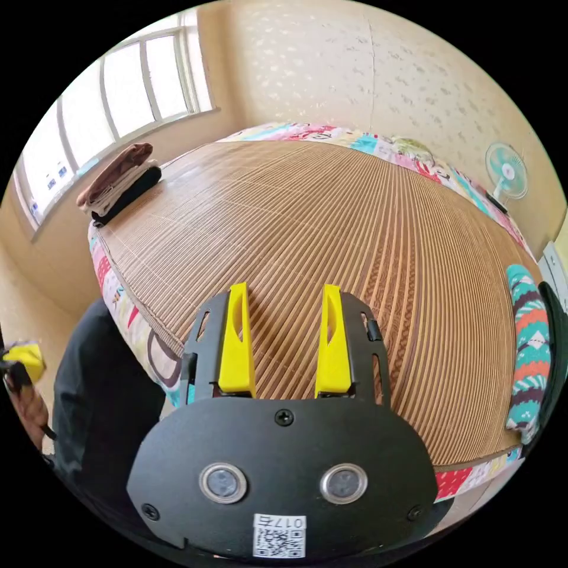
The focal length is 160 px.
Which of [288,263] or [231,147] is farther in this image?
[231,147]

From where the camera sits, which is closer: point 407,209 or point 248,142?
point 407,209

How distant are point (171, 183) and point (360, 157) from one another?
64.9cm

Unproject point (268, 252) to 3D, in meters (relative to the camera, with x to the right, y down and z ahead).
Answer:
(-0.019, -0.045, 0.201)

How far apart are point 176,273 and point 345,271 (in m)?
0.217

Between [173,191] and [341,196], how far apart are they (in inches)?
18.00

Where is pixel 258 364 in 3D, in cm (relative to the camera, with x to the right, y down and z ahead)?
(-2.2, 6.6, 13.6)

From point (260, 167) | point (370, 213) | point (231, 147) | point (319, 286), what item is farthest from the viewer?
point (231, 147)

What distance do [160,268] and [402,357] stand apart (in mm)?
319

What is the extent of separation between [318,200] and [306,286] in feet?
0.592

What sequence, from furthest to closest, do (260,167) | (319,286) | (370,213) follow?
(260,167) > (370,213) > (319,286)

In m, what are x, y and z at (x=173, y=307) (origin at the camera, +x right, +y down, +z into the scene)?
(-0.128, 0.022, 0.167)

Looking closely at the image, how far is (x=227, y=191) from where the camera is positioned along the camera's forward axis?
302 mm

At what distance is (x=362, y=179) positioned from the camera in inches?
12.46

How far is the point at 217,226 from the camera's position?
239 mm

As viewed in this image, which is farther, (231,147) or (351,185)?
(231,147)

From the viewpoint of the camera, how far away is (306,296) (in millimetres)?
167

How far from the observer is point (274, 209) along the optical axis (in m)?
0.250

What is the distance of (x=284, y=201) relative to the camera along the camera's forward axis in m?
0.262

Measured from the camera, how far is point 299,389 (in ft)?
0.404

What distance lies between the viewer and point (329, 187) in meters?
0.288

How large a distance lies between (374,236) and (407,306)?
0.113 m

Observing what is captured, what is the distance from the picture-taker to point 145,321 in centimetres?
16.3
